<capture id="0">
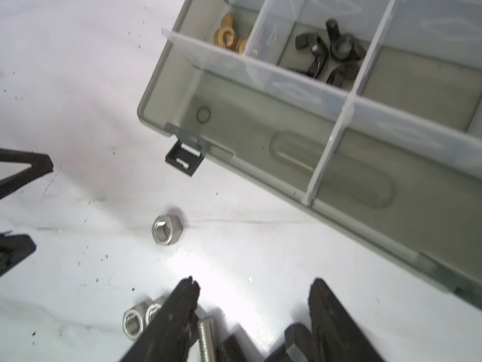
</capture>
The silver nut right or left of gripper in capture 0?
Left.
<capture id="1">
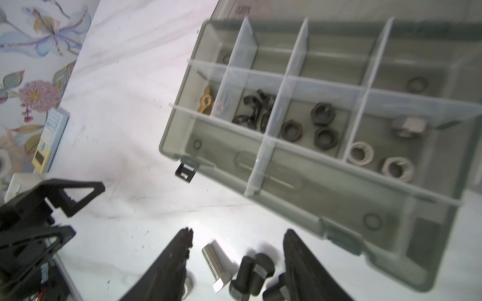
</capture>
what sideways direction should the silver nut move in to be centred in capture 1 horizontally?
Left.
